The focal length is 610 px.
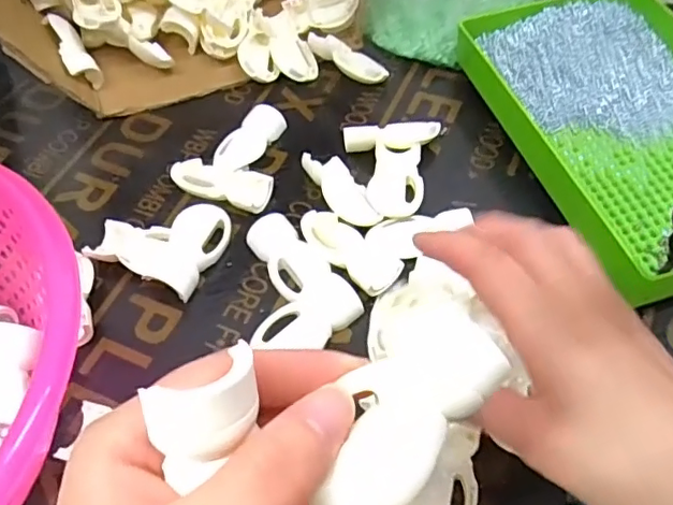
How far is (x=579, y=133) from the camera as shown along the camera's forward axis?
1.334 feet

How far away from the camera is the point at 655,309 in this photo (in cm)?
34.4

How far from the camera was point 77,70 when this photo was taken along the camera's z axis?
44.5 centimetres

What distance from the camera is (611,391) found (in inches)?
8.05

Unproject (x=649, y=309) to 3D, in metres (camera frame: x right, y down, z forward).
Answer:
(0.176, 0.032, 0.344)

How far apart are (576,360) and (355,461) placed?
0.319ft

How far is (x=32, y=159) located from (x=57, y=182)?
0.035 metres

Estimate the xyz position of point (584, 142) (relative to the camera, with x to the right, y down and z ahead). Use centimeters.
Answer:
(16.4, -7.3, 40.3)

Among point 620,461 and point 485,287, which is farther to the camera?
point 485,287

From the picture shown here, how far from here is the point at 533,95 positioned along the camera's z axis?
0.428 m

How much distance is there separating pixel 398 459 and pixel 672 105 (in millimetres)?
367

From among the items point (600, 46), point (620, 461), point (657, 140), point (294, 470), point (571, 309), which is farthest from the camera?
point (600, 46)

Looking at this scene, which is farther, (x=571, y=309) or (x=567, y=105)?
(x=567, y=105)

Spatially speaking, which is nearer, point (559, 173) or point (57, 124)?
point (559, 173)

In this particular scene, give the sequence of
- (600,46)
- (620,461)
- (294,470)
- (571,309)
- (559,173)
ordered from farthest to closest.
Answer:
(600,46) → (559,173) → (571,309) → (620,461) → (294,470)

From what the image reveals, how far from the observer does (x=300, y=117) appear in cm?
45.4

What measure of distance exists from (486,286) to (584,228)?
0.475ft

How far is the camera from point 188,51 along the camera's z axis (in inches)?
19.23

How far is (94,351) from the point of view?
1.132 feet

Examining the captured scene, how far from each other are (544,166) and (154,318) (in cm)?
25.5

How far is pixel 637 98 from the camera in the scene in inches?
16.42

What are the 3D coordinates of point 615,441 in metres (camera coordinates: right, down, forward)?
(0.092, 0.062, 0.202)
